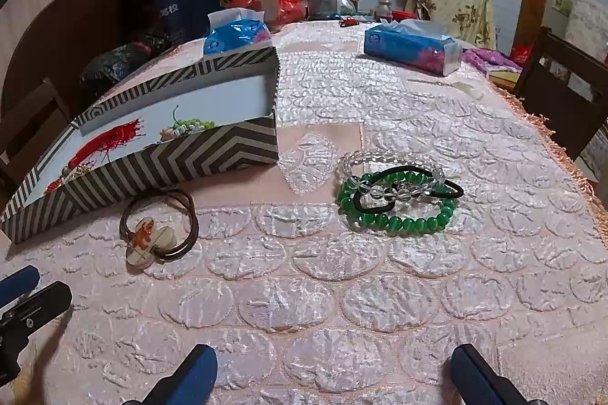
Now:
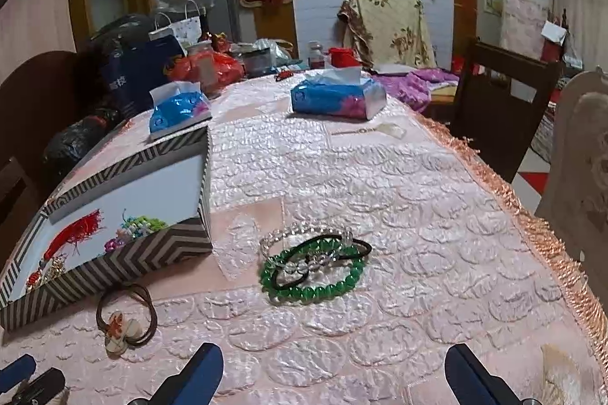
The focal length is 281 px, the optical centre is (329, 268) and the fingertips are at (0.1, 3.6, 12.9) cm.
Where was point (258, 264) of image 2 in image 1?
[334, 184]
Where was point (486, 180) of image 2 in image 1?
[562, 160]
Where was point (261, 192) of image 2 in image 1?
[335, 115]
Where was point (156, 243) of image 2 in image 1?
[212, 142]
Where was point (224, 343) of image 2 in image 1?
[286, 266]
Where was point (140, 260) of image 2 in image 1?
[187, 161]
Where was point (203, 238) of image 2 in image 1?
[271, 145]
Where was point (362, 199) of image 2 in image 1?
[447, 143]
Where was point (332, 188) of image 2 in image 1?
[414, 126]
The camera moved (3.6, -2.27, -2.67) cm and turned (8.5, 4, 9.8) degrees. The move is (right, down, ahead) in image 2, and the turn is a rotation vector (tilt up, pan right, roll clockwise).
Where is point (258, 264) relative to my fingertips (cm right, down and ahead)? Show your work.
Same point in image 1: (334, 184)
Lens distortion: small
Corrected for the turn = (334, 184) rotated by (-8.5, -4, -9.8) degrees = (304, 229)
Disparity in x = 304 − 258 = 46 px
Pixels from centre = 304 − 329 = -25 px
Depth = (focal length × move right − pixels from centre × move ahead) / disparity = (281 × 3.6 − (-25) × (-2.67)) / 46 = (1011.6 − 66.75) / 46 = 944.85 / 46 = 20.5 cm
Right of the camera = (x − centre x) × depth / focal length = (258 − 329) × 20.5 / 281 = -5.2 cm
Down from the camera = (y − centre y) × depth / focal length = (264 − 268) × 20.5 / 281 = -0.3 cm
From the fingertips = (right, down, depth) − fingertips = (-5.2, -0.3, 20.5) − (0.1, 3.6, 12.9) = (-5.3, -3.9, 7.6) cm
Would closing now pinch that exact spot? no
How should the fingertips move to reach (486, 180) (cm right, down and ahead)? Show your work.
Same point in image 1: (562, 160)
Lens distortion: too large to triangulate
Depth by eye ≈ 25.6 cm
Right of the camera ≈ 16.8 cm
Down from the camera ≈ -9.5 cm
From the fingertips = (right, down, depth) − fingertips = (16.8, -9.5, 25.6) − (0.1, 3.6, 12.9) = (16.7, -13.1, 12.7) cm
Would closing now pinch that exact spot? no
